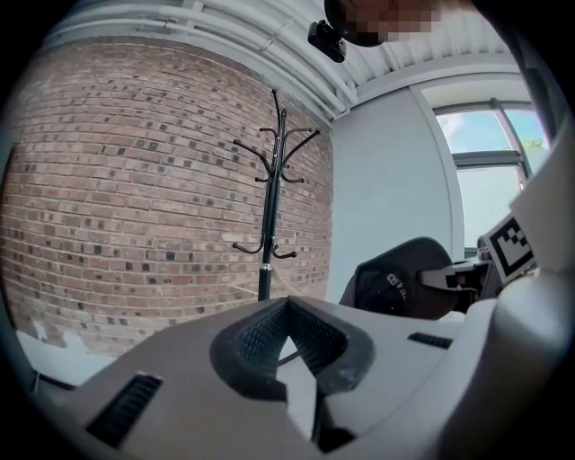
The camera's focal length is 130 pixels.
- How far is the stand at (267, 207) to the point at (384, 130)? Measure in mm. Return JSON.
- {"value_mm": 1487}
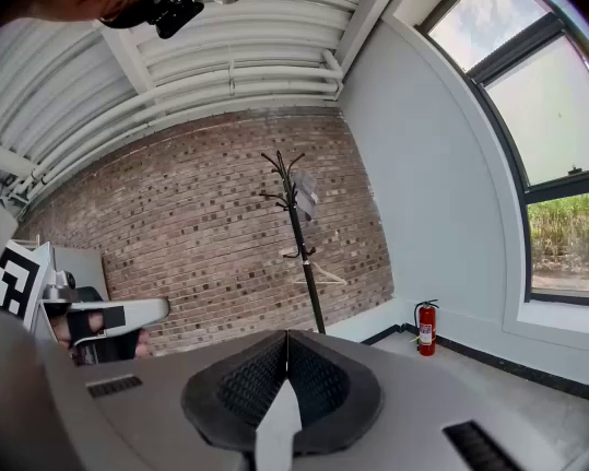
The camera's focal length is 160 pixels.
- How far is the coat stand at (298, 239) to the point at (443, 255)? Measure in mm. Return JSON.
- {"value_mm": 1107}
